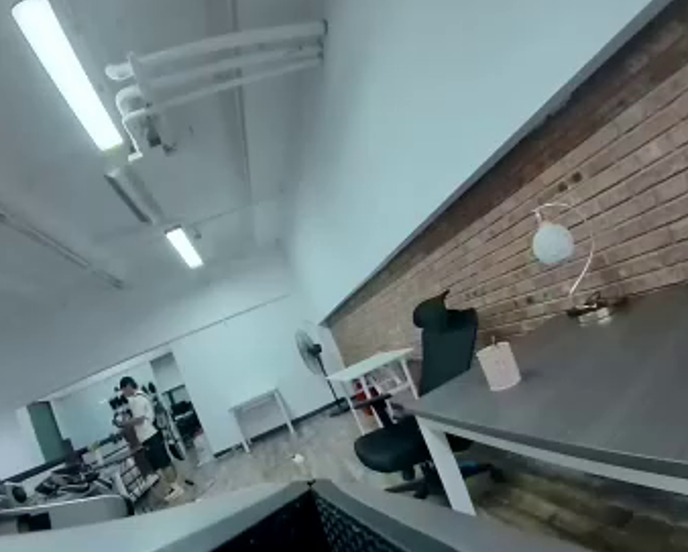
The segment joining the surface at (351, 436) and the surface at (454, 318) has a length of 2.1 metres.
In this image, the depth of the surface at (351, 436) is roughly 3.0 metres.
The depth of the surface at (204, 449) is 4.3 metres.
